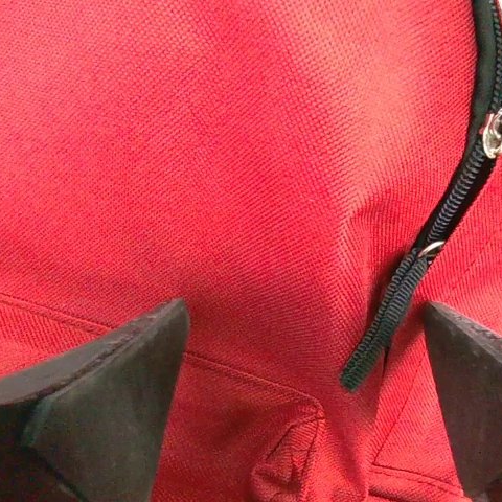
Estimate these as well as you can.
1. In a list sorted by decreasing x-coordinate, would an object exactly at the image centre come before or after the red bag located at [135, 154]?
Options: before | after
before
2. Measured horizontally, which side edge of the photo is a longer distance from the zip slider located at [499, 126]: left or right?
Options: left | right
left
